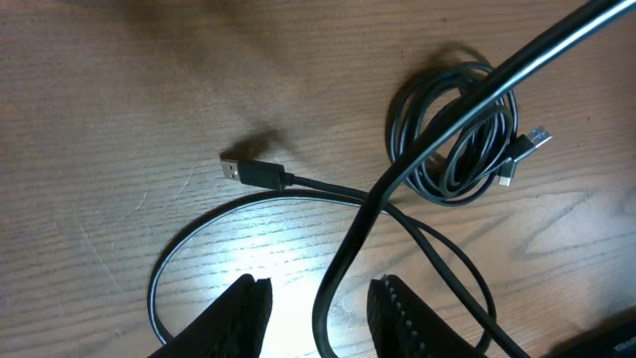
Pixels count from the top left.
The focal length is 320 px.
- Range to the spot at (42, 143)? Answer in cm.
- 16.2 cm
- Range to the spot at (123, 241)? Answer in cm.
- 18.8 cm
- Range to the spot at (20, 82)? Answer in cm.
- 15.3 cm
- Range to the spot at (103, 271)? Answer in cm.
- 18.9 cm
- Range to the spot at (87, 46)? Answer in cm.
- 15.8 cm
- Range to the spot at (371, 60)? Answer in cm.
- 20.8 cm
